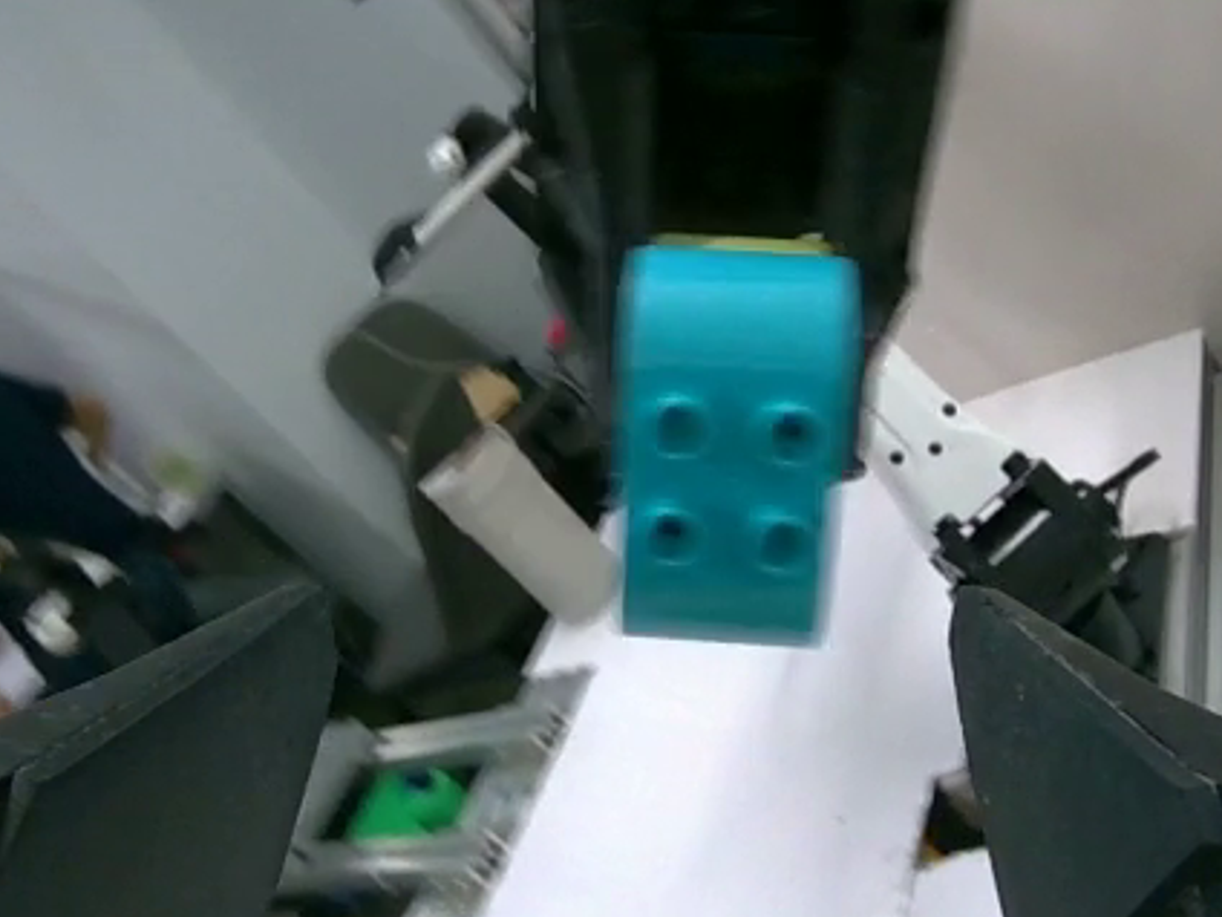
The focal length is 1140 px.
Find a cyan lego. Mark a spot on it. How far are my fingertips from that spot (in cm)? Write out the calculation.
Where the fingertips would meet: pixel (637, 607), depth ≈ 14.9 cm
Cyan lego: pixel (736, 341), depth ≈ 16.0 cm
Forward = object depth - fingertip depth = 16.0 - 14.9 = 1.1 cm
Right of the fingertips ≈ 1.3 cm
Down from the fingertips ≈ -3.6 cm
Distance = √(forward² + right² + down²) = √(1.1² + 1.3² + (-3.6)²) = 4.0 cm
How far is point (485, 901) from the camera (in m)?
0.831
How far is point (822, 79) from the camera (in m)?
0.230
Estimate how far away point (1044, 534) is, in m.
0.543
